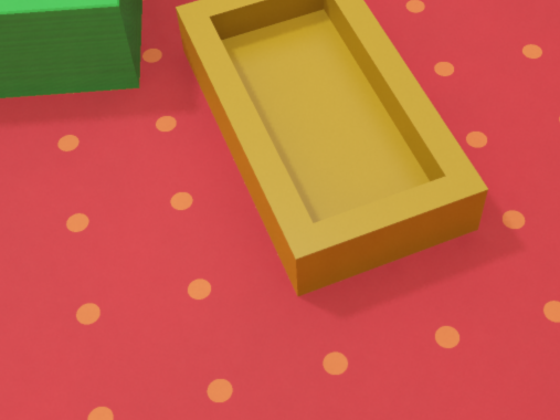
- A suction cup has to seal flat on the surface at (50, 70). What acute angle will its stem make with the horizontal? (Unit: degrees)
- about 0°
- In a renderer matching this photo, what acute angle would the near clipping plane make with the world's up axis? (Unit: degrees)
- about 55°
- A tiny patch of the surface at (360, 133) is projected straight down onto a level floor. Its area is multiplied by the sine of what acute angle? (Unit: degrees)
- about 90°
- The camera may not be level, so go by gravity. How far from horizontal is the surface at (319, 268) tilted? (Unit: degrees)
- about 90°
